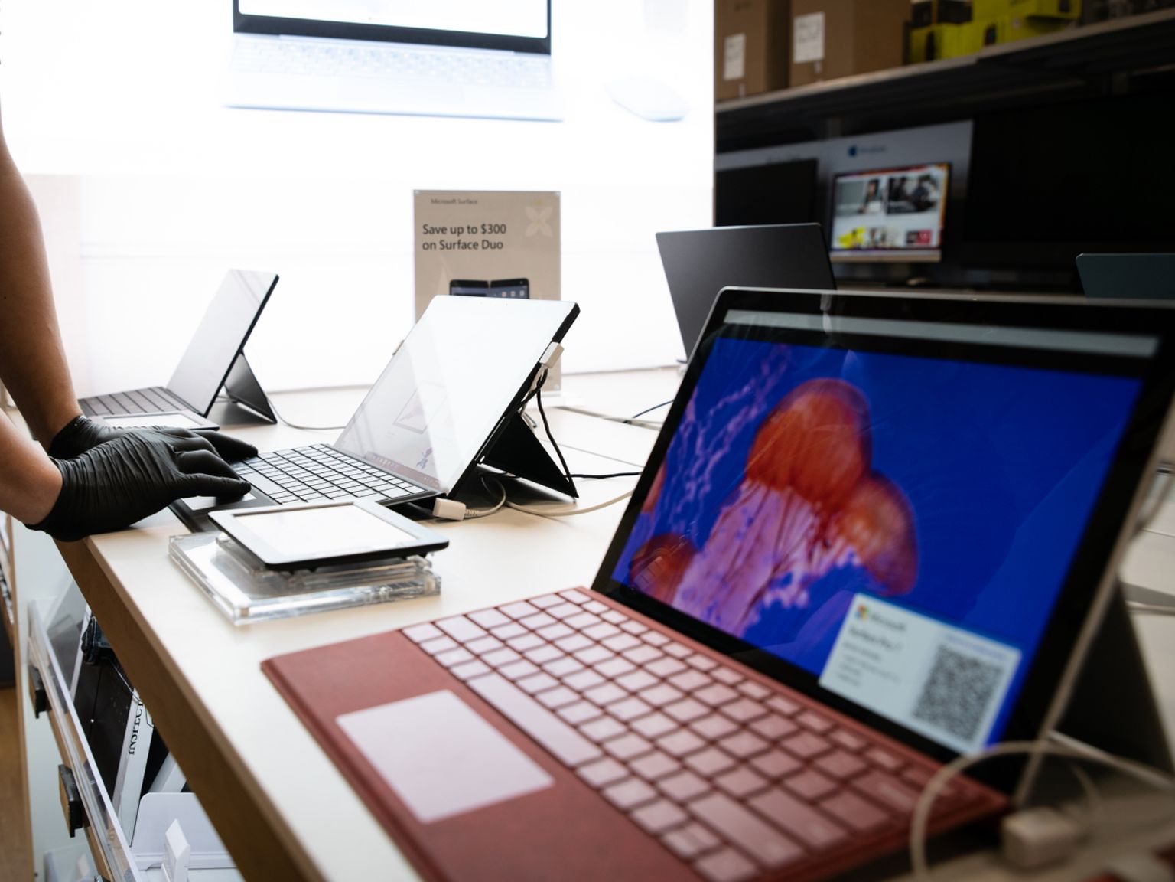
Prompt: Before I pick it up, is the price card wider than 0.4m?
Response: no

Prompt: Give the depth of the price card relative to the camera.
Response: 1.87m

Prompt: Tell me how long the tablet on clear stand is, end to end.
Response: 0.20m

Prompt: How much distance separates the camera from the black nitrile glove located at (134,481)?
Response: 1.15m

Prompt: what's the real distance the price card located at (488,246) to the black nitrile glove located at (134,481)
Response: 0.85m

